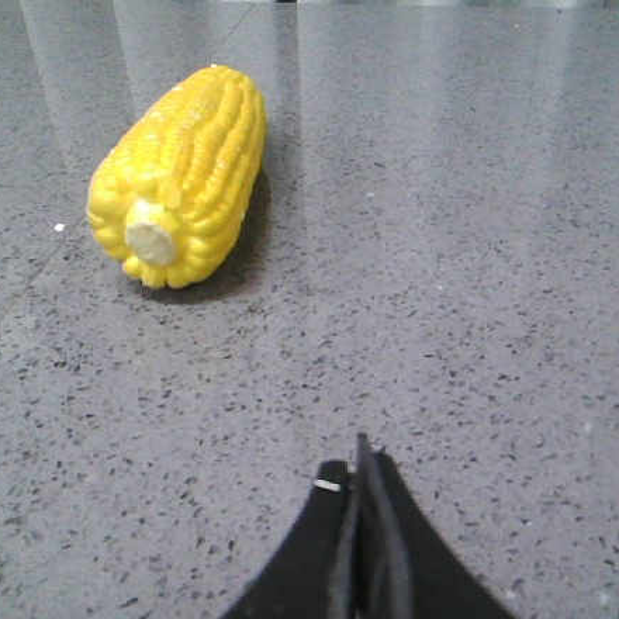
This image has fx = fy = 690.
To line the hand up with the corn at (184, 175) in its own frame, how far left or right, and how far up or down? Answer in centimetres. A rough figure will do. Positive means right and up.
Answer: [-6, 4]
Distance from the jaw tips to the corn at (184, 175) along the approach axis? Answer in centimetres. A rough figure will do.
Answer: 13
